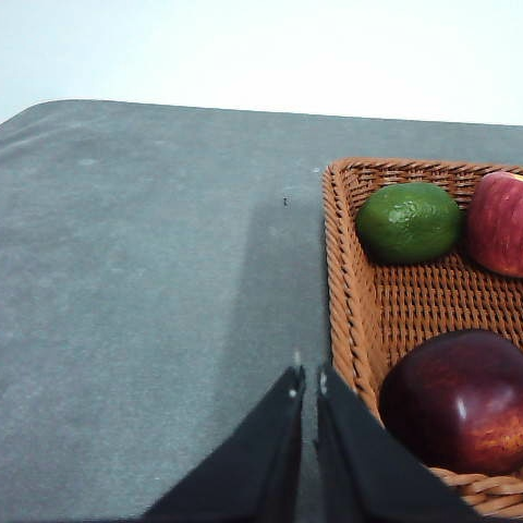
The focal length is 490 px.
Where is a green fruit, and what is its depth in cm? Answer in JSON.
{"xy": [408, 222], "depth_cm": 33.6}
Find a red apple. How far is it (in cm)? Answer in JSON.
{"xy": [522, 217], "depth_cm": 32.2}
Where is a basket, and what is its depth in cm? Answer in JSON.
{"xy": [386, 309], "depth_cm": 32.0}
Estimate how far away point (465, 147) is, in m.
0.635
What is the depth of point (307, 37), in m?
0.663
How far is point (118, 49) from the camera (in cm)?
67.0
